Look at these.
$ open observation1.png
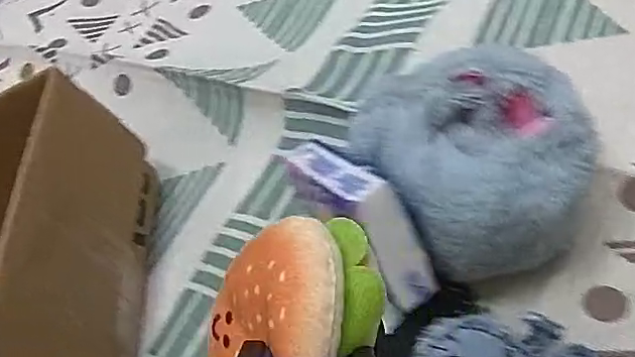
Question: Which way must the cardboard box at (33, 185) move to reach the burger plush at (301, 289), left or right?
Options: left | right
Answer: right

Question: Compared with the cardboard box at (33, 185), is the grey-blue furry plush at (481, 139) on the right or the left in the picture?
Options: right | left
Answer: right

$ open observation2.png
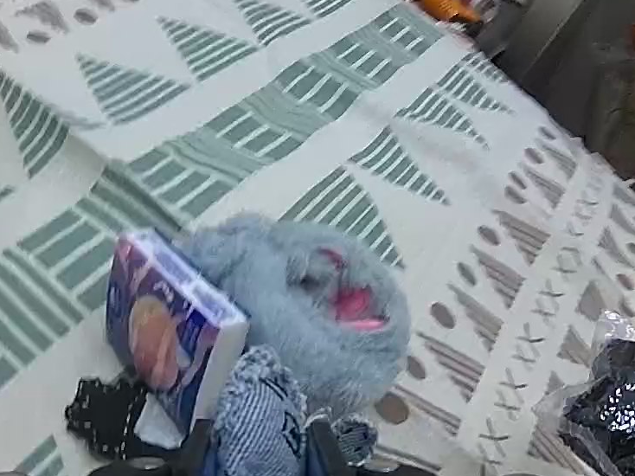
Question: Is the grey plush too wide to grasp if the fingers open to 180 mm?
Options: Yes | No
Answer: No

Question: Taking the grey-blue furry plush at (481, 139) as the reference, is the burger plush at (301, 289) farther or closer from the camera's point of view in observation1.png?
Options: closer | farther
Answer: closer

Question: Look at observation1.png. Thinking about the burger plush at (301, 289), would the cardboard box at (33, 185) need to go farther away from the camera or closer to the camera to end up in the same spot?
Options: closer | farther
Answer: closer

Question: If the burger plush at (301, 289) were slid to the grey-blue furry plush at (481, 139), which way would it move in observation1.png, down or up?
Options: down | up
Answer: up

